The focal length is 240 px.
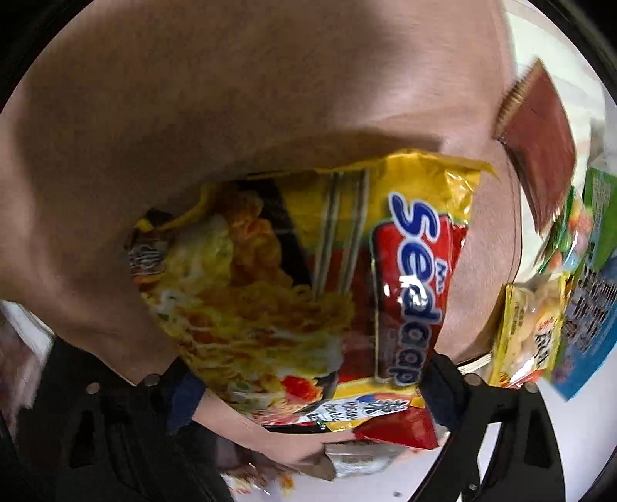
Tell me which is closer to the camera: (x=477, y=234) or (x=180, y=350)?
(x=180, y=350)

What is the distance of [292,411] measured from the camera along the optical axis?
0.086m

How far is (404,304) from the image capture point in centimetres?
6.1

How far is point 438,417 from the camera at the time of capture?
6.6cm

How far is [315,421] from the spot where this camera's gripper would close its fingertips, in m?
0.055

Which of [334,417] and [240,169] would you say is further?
[334,417]

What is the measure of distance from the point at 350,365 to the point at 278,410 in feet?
0.129

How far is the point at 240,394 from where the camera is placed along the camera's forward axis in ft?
0.246

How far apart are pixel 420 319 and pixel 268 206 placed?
0.174ft

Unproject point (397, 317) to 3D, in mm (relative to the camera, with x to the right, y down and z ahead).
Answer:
(26, 16, 63)

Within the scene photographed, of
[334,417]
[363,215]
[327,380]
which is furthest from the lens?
[334,417]

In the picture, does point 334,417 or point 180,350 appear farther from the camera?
point 334,417

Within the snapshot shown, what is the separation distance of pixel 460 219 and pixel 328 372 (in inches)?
2.54

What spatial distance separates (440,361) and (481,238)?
6.1cm

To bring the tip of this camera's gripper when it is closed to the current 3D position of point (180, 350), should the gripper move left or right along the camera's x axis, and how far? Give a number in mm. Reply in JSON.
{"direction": "left", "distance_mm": 42}

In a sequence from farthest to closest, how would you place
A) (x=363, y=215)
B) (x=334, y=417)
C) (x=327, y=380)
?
(x=334, y=417) > (x=327, y=380) > (x=363, y=215)

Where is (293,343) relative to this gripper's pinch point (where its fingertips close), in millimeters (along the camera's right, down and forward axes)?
(-4, -11, -64)

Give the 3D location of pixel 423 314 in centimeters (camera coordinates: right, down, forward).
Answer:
(3.4, 1.5, 6.3)

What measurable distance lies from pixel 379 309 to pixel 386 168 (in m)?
0.037

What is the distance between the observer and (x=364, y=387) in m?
0.079

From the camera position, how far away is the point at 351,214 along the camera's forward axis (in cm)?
5.3

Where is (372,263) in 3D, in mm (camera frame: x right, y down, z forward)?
(16, 0, 57)

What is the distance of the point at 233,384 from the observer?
2.86 inches

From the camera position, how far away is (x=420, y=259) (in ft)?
0.187

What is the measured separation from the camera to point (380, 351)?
69 mm

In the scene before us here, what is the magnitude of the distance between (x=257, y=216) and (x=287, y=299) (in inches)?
0.90

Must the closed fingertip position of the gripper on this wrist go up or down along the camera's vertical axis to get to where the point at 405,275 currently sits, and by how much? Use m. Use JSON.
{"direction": "up", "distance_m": 0.031}
